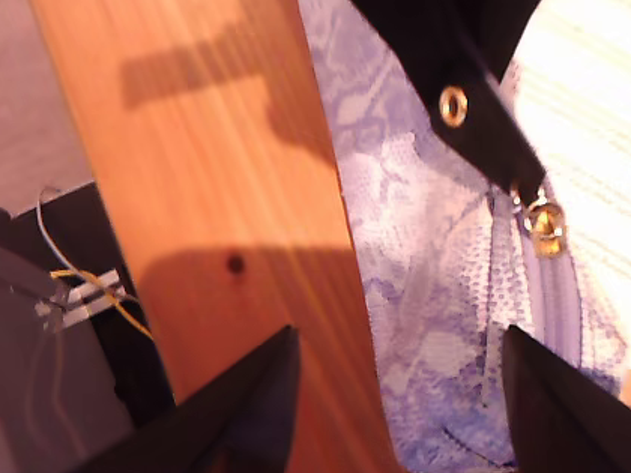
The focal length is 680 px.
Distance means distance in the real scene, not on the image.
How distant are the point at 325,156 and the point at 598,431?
176 millimetres

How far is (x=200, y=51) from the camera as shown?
0.26 meters

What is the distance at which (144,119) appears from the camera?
25.9 cm

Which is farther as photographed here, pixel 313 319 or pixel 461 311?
pixel 313 319

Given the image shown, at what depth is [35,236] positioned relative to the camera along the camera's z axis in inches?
35.69

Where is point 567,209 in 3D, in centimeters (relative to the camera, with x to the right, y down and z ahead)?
(9.2, -1.0, 24.0)

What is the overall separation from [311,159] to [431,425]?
11.3 centimetres

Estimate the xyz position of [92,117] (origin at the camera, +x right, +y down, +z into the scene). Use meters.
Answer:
(-0.082, -0.044, 0.260)

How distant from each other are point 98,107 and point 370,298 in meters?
0.13

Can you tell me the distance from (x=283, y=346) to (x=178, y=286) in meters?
0.13

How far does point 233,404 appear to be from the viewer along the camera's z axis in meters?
0.10

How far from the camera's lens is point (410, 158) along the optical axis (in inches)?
7.47

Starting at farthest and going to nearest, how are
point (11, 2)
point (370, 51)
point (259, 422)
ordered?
point (11, 2) > point (370, 51) > point (259, 422)

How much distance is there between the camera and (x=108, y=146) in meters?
0.26

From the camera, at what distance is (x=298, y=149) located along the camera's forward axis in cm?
25.2

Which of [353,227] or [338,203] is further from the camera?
[338,203]

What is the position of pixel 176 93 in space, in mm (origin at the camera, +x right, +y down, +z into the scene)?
(-52, -54, 260)

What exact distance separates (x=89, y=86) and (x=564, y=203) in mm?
181

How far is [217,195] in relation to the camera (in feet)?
0.82

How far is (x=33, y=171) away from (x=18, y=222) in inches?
9.81

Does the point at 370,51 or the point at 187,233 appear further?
the point at 187,233

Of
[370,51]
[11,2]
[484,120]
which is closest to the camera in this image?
[484,120]

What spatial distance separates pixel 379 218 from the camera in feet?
0.66
